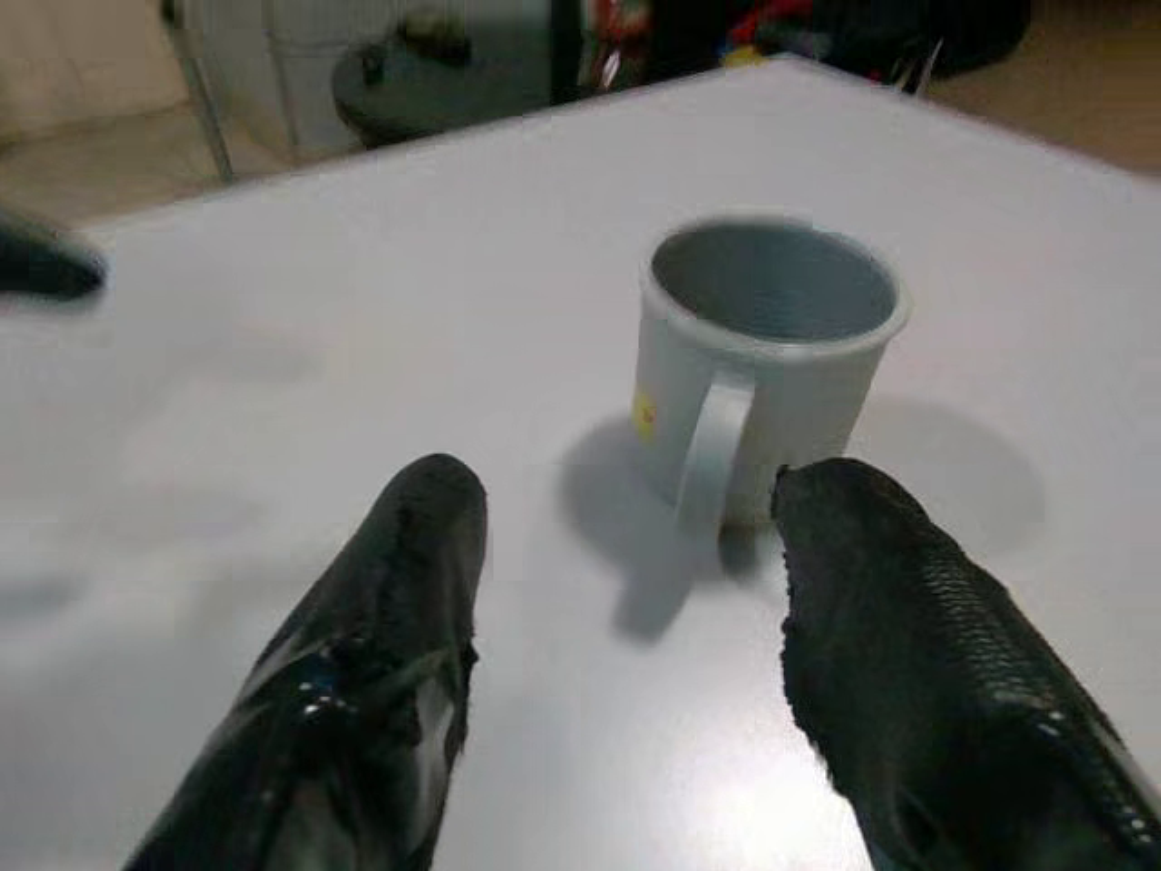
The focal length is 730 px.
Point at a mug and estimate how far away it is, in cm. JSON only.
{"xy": [771, 316], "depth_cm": 27.4}
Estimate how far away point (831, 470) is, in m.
0.092
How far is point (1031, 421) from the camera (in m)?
0.297
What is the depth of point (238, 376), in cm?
31.0
